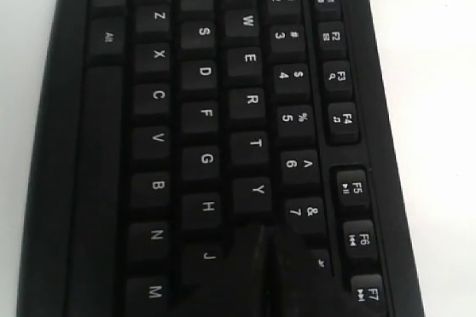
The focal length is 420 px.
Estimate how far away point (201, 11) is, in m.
0.18
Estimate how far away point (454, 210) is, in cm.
17.8
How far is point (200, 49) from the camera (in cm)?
17.6
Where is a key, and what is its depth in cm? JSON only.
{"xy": [343, 124], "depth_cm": 16.4}
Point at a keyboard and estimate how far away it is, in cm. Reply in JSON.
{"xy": [214, 100], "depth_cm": 17.0}
